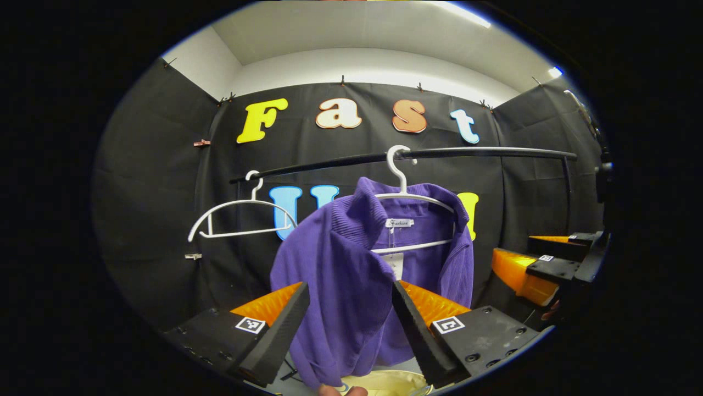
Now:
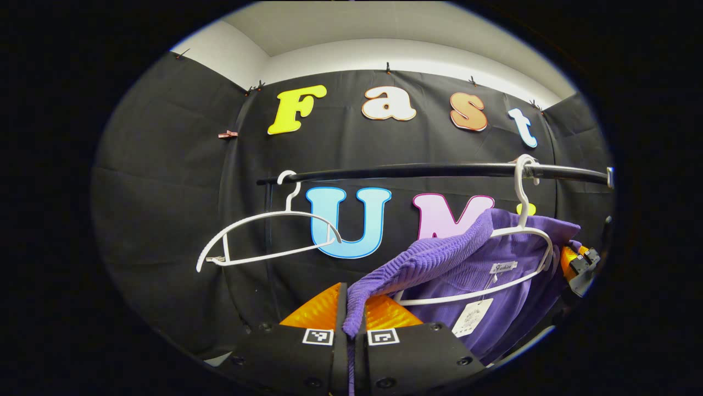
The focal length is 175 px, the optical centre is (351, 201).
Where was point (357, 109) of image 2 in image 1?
[312, 120]
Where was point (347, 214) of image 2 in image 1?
[303, 209]
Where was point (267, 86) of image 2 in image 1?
[237, 97]
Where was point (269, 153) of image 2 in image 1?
[238, 159]
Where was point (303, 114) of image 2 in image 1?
[267, 125]
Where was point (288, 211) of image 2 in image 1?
[253, 200]
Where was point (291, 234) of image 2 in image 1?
[258, 228]
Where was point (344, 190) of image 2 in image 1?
[300, 188]
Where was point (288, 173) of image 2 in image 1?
[253, 172]
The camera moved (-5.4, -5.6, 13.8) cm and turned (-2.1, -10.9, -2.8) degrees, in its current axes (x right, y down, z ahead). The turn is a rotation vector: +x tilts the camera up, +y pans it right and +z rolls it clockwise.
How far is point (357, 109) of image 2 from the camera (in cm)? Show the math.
Same point in image 1: (312, 120)
Lens distortion: too large to triangulate
Depth by eye ≈ 68.5 cm
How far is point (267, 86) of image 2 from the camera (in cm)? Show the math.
Same point in image 1: (237, 97)
Lens distortion: too large to triangulate
Depth by eye ≈ 79.7 cm
